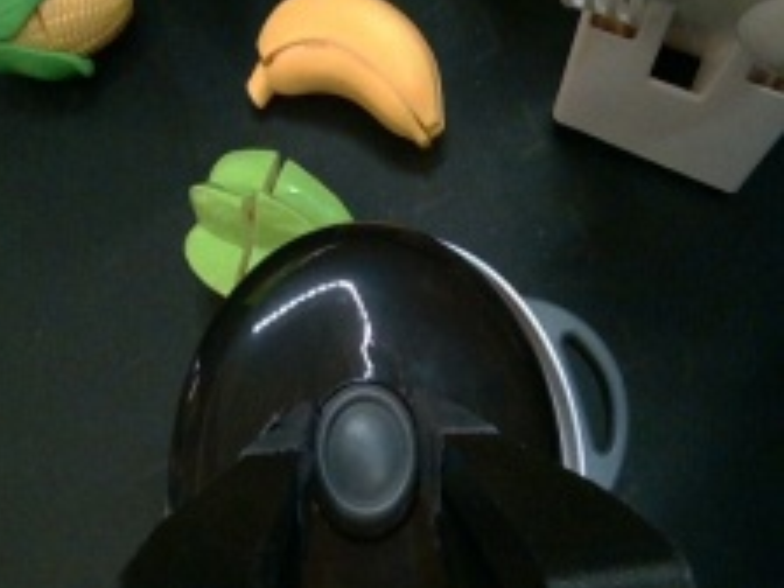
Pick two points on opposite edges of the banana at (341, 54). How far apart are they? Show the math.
Actual size ≈ 7.8 cm
Opposite edges: (261, 35), (438, 78)
Size in pixels = √((438 - 261)² + (78 - 35)²) = 182 px
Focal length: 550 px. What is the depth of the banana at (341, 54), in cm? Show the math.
Depth = focal length × actual size / size in pixels = 550 × 7.8 / 182 = 23.6 cm
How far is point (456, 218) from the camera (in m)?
0.224
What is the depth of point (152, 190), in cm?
25.1
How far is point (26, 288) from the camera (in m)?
0.250
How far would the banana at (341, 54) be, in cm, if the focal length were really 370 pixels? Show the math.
Depth = focal length × actual size / size in pixels = 370 × 7.8 / 182 = 15.9 cm
